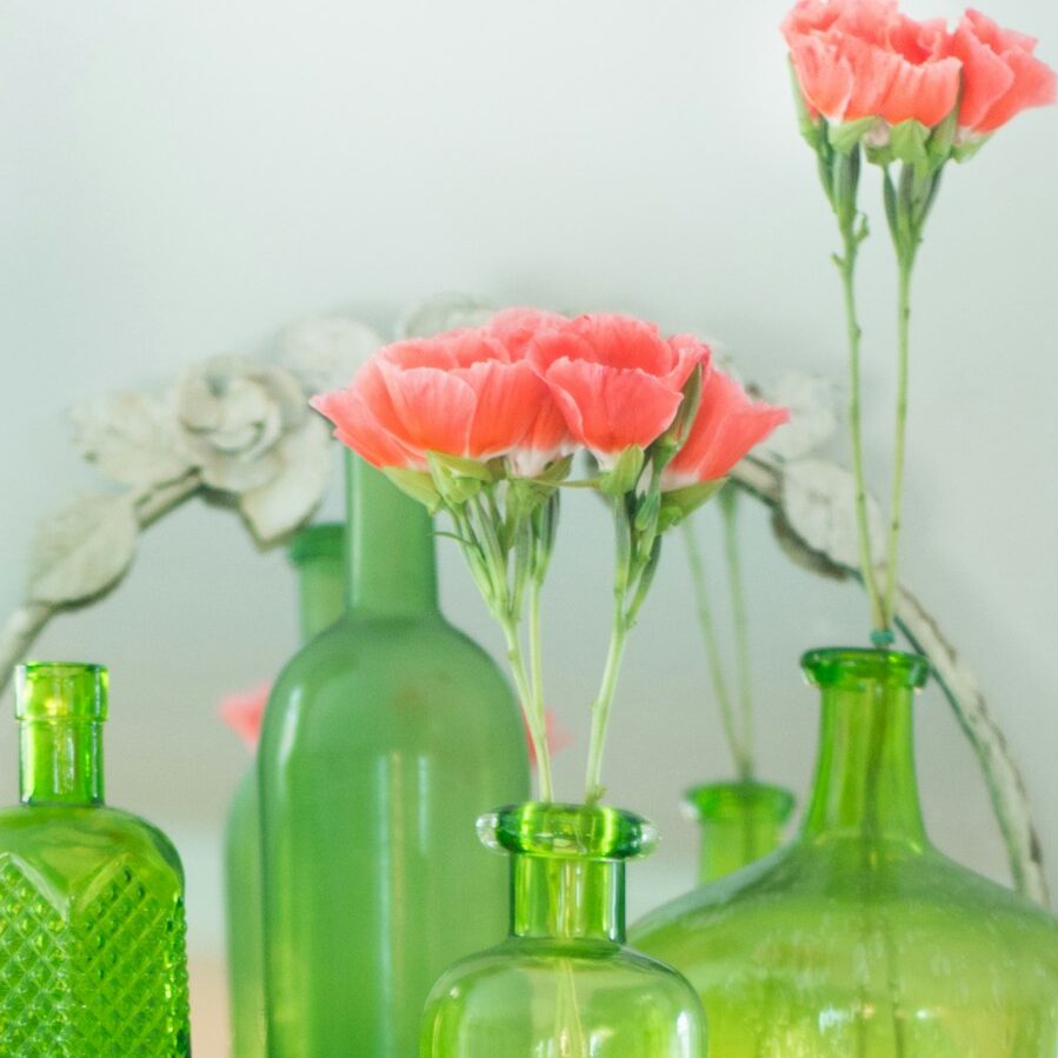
How far is the carnation flower stem seen at (903, 417) from the flower stalk seen at (527, 448), in m? Roughly is fine. Answer in JSON.

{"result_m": 0.17}

What's the range from the camera to the carnation flower stem seen at (903, 417), in m? Roughly is fine. Answer in JSON.

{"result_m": 0.81}

For my depth test, please say which of the small green bottle with flared lip seen at (62, 900) and the white metal floral ornament seen at (285, 490) is the farther object. Answer in JSON.

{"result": "white metal floral ornament"}

